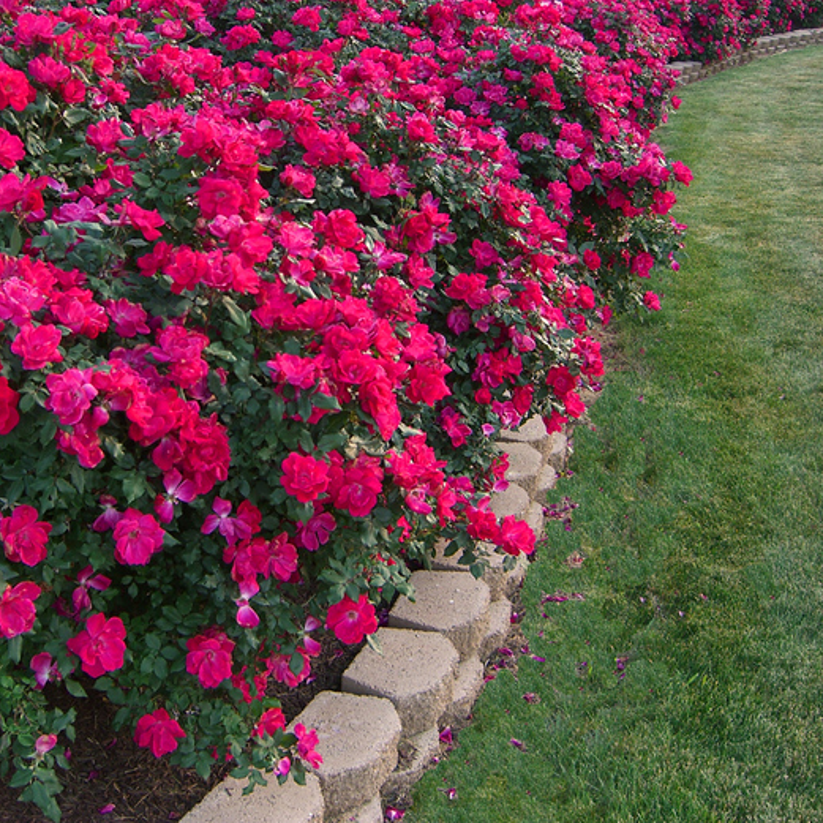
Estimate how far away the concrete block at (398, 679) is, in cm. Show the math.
Edge pixels: (361, 649), (444, 712)
Real span ≈ 25.9 cm
Span in the image = √((444 − 361)² + (712 − 649)²) = 104 px
Focal length ≈ 930 px
Distance = focal length × real span ÷ span in the image = 930 × 25.9 ÷ 104 = 231.6 cm
